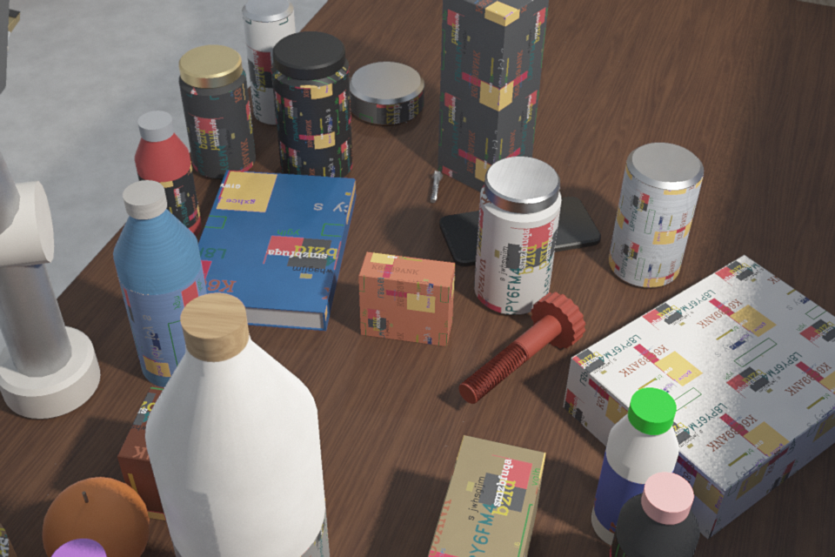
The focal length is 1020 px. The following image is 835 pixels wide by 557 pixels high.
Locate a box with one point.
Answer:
(406, 298)

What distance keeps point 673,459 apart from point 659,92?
0.617 m

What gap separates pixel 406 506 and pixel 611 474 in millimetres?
160

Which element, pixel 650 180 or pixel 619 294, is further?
pixel 619 294

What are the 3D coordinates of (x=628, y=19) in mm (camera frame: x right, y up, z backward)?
(271, 332, -1316)

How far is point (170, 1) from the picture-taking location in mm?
3009

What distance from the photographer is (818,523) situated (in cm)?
76.1

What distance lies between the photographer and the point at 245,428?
491 mm

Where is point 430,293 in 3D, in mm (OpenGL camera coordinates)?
(10, -13, -849)

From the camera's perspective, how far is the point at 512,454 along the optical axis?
711mm

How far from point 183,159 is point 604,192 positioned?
42.2 centimetres

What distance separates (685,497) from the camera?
0.634 metres

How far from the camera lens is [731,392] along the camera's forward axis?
77.4 centimetres

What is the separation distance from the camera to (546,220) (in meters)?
0.846

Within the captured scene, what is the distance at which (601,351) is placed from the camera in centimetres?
80.4

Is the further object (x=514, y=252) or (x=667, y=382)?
(x=514, y=252)

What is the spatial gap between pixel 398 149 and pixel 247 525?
64.6 centimetres
